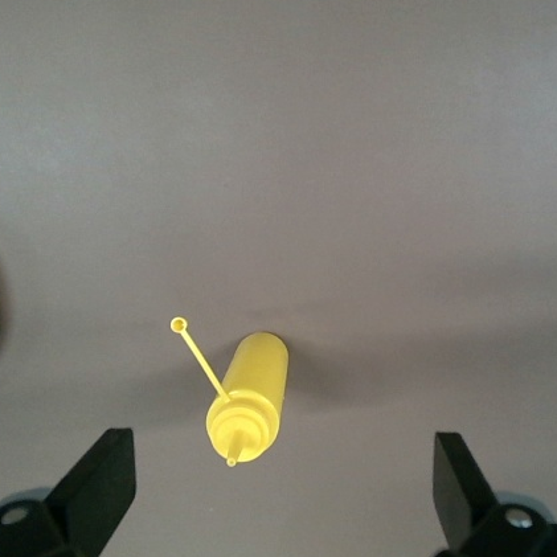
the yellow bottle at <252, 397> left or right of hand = Left.
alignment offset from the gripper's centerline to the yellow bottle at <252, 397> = Left: 3.3 cm, then down: 5.1 cm.
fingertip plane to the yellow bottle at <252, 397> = 16.4 cm.
